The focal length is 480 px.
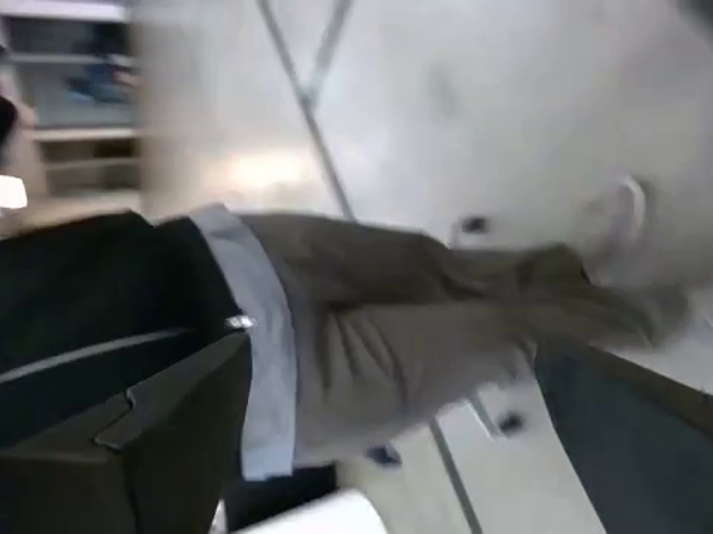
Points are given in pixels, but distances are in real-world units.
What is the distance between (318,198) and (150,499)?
2.316 meters

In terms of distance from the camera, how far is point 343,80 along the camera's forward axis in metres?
1.925

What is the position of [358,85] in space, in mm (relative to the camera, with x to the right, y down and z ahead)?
(8, -687, 1827)

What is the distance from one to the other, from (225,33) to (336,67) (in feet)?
4.976

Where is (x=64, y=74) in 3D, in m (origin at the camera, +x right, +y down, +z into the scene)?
(-3.095, -2.039, 5.021)

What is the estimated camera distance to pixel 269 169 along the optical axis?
2851 mm

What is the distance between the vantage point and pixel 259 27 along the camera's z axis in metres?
2.608

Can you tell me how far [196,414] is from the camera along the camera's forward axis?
0.077 metres

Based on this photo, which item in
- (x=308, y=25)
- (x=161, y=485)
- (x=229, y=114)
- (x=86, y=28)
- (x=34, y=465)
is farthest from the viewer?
(x=86, y=28)

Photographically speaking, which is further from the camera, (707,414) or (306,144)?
(306,144)

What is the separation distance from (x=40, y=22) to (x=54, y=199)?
72.74 inches

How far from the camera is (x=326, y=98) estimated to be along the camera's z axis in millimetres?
2060

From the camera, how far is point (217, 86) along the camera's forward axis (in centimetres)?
337.8

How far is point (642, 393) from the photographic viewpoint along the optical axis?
0.244ft

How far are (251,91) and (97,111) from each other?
3.378m

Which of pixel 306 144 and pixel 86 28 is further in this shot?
pixel 86 28

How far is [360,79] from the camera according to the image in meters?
1.810
